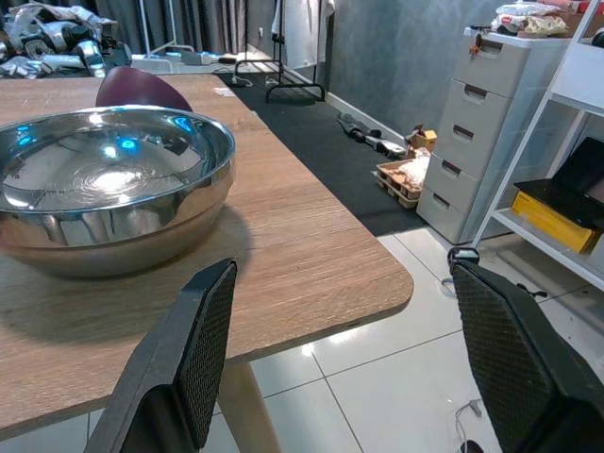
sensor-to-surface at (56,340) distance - 19.3 cm
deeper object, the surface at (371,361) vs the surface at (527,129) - the surface at (527,129)
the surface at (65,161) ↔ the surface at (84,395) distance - 16.6 cm
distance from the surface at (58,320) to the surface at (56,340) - 1.4 cm
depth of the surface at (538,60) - 108.1 cm
